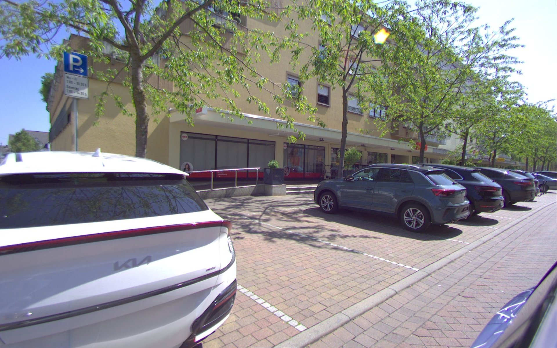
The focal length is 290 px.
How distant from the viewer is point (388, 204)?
731cm

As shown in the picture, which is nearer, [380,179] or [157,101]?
[380,179]

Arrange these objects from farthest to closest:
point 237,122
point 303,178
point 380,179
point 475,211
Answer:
1. point 303,178
2. point 237,122
3. point 475,211
4. point 380,179

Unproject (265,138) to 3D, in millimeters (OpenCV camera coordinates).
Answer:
(-519, -1742, 16267)

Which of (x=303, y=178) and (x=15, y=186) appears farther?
(x=303, y=178)

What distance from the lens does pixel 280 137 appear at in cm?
1696

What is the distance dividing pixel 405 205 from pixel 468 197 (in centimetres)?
163

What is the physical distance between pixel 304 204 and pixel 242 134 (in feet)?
21.5

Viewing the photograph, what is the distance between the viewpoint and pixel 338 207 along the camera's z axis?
864cm

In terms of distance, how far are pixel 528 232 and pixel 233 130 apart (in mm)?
11952

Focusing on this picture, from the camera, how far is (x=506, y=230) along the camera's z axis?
7.27 metres

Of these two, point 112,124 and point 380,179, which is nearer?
point 380,179

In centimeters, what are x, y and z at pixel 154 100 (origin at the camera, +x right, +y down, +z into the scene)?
(-422, -239, 1011)

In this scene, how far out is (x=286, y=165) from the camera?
57.6 feet

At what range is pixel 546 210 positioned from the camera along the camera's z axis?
11421 mm

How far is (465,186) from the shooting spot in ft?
22.4

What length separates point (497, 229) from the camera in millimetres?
7257

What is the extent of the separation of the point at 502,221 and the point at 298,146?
1225 cm

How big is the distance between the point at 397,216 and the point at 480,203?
2.95 metres

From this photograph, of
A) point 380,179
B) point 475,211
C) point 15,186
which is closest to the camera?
point 15,186

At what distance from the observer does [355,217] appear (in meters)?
8.11

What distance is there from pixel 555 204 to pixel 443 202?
1191 cm

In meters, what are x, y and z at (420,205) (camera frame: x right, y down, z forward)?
(3.40, 0.78, 6.72)
